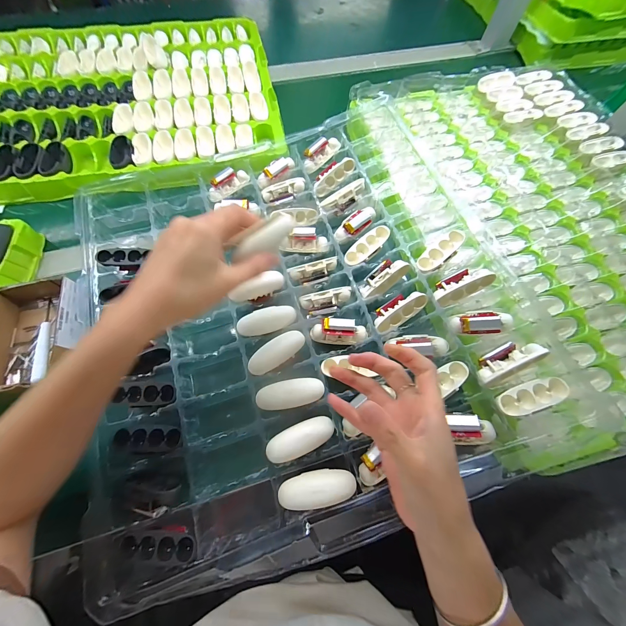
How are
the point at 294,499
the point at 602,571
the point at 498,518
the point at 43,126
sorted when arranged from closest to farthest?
1. the point at 294,499
2. the point at 43,126
3. the point at 602,571
4. the point at 498,518

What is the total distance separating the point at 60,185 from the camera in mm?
387

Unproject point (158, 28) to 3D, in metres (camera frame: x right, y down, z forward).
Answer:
(-0.306, -0.565, 0.532)

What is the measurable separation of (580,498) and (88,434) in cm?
153.9

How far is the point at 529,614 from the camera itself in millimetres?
625

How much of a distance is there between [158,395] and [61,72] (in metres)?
0.60

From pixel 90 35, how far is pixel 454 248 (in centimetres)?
78.0

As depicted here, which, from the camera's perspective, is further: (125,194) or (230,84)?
(230,84)

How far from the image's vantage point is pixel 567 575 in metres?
0.67

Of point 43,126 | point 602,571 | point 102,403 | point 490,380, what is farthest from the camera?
point 602,571

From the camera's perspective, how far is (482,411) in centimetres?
26.5

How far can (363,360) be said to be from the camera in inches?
9.14

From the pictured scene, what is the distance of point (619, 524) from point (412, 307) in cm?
109.6

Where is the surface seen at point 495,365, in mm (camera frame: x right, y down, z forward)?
(177, 51, 260)

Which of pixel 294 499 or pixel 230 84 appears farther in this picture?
pixel 230 84

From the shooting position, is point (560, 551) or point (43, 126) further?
point (560, 551)

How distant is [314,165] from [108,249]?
29.5cm

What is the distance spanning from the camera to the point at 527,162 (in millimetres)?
422

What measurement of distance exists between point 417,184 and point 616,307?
0.998 feet

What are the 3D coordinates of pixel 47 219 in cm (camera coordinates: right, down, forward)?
(-41.8, -14.6, 42.1)

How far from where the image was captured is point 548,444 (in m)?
0.27

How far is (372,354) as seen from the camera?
0.769ft

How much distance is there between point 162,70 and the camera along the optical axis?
0.47 meters
